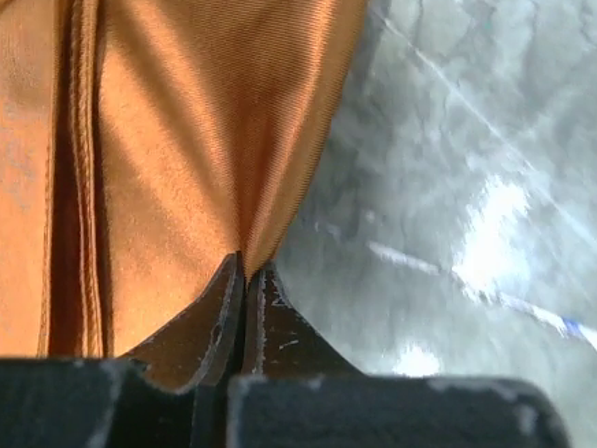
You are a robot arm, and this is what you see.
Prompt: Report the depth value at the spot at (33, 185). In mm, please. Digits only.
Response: 159

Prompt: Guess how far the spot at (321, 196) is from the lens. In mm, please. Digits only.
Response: 156

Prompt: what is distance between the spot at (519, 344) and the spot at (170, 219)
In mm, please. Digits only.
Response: 108

